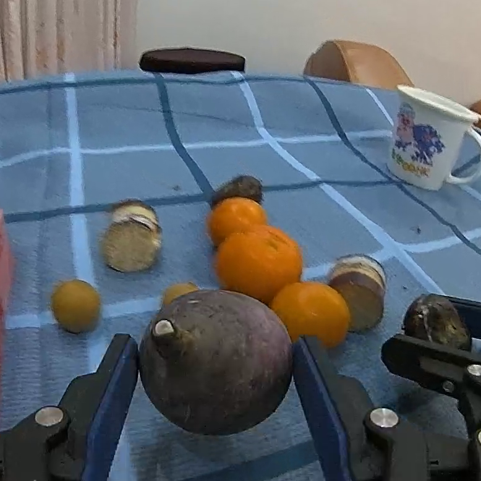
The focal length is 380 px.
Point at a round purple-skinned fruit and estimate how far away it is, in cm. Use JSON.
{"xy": [214, 350], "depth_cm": 10.3}
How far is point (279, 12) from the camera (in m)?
2.173
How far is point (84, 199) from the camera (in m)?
0.284
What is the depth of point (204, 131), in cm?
40.7
